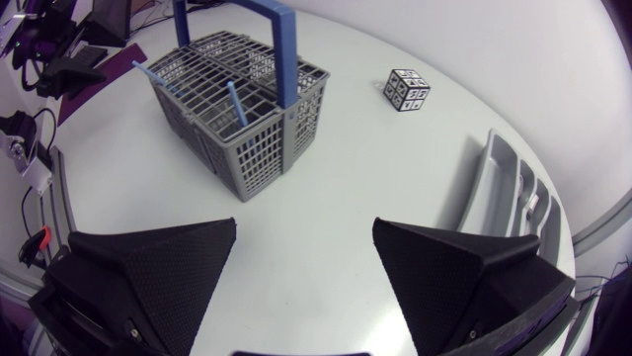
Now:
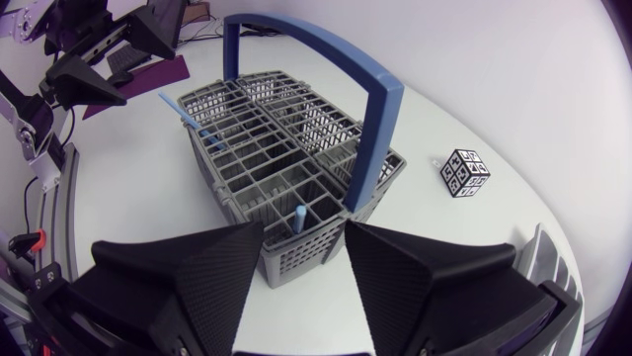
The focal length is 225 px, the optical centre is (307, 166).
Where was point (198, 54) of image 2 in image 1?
[151, 39]
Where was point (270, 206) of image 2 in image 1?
[224, 115]
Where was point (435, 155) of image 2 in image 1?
[378, 79]
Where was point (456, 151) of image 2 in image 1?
[393, 71]
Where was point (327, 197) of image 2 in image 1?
[265, 102]
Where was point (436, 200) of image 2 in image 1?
[383, 117]
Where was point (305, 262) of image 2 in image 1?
[264, 167]
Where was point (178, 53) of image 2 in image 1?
[132, 42]
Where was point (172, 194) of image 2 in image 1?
[151, 153]
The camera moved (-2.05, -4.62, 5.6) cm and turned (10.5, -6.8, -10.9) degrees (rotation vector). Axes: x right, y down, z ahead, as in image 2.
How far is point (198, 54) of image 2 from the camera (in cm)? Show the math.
In image 1: (151, 39)
Lens distortion: too large to triangulate
Depth by eye ≈ 64.8 cm
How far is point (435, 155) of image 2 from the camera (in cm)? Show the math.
In image 1: (378, 79)
Lens distortion: too large to triangulate
Depth by eye ≈ 39.9 cm
